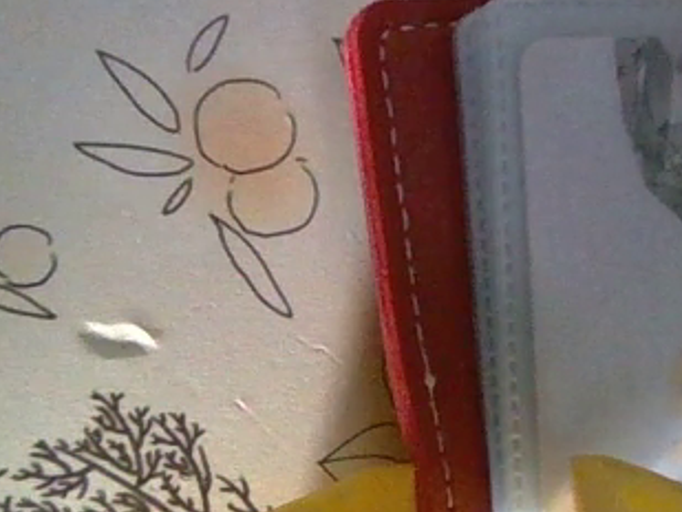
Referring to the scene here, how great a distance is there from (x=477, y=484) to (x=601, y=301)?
24 millimetres

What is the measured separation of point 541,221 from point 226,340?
0.04 metres

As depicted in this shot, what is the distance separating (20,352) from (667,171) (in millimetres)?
70

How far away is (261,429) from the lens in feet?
0.31

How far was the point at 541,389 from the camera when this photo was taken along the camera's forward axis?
9.1 cm

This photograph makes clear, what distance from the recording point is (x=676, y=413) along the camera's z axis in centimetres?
9.6

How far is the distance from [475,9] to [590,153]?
0.02 meters

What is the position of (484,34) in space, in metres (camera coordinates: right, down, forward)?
(0.015, -0.023, 0.087)

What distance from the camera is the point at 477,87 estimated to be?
3.46 inches

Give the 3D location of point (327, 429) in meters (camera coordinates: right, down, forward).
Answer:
(-0.001, 0.019, 0.097)

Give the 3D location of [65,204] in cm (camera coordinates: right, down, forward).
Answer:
(-2.6, -0.5, 8.8)

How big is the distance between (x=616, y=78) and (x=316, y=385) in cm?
4.7

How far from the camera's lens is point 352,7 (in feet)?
0.31

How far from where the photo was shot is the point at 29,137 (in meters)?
0.09

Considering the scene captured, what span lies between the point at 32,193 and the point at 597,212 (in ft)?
0.19

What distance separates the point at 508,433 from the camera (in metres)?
0.09

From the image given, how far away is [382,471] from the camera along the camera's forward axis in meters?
0.09

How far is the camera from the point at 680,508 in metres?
0.08
